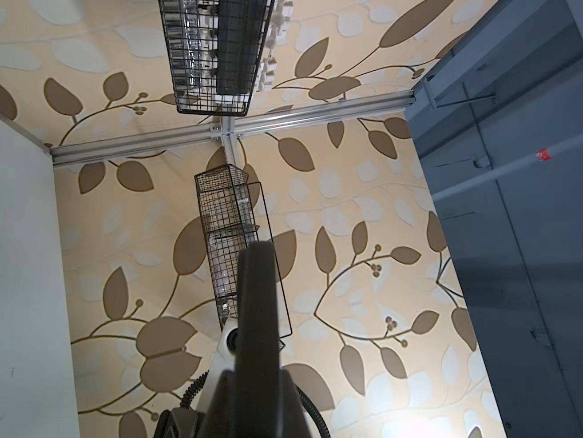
The camera depth at pixel (166, 429) is twenty-two centimetres.
Straight-line distance, pixel (166, 429) to pixel (64, 82): fifty-four centimetres.
Measured from the camera, pixel (137, 258) is sixty-seven centimetres away.
As the crow flies, pixel (517, 86) to pixel (37, 271) is three hundred thirty-six centimetres.
The depth of pixel (517, 86) exceeds that of pixel (64, 82) by two hundred twenty-two centimetres.
When pixel (358, 204) and pixel (8, 44) are compared by distance to the camera, the closer is pixel (8, 44).
From the viewpoint of this photo, pixel (37, 271) is forty-eight centimetres away.
